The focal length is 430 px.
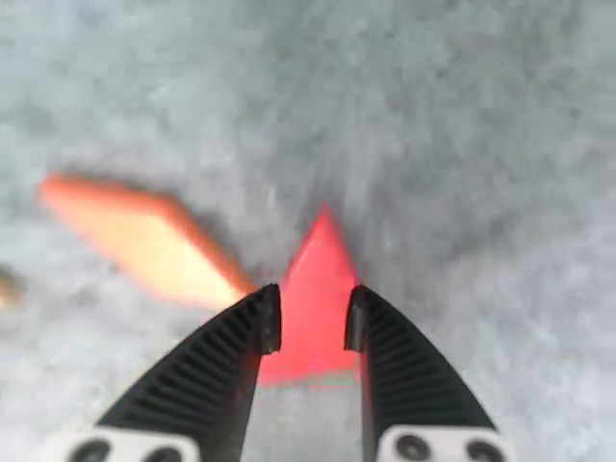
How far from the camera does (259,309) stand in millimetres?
114

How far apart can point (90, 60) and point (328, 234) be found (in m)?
0.081

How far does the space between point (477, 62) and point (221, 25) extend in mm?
61

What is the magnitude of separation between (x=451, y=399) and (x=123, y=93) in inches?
4.24

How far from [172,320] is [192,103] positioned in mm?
92

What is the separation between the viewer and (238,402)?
3.58 inches

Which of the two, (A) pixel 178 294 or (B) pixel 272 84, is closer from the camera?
(B) pixel 272 84

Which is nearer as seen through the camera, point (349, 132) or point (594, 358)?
point (349, 132)

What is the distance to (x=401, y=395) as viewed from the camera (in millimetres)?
89

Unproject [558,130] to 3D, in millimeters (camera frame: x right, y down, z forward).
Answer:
(64, -27, 116)

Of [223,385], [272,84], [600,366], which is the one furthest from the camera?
[600,366]

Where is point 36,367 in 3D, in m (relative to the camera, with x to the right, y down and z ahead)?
(-0.127, 0.061, 0.196)

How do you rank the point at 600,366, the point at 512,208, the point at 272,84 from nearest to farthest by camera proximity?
the point at 272,84
the point at 512,208
the point at 600,366

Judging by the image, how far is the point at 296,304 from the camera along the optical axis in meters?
0.152

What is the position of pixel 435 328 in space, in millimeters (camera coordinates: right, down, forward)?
(46, 37, 168)

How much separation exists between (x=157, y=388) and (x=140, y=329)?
3.92 inches

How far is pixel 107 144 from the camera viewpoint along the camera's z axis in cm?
12.5

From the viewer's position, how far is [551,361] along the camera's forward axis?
0.176m

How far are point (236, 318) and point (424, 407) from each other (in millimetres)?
50

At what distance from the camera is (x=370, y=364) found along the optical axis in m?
0.099

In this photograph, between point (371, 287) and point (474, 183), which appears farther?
point (371, 287)

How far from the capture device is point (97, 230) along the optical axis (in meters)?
0.141

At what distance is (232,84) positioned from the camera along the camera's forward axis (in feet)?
0.364
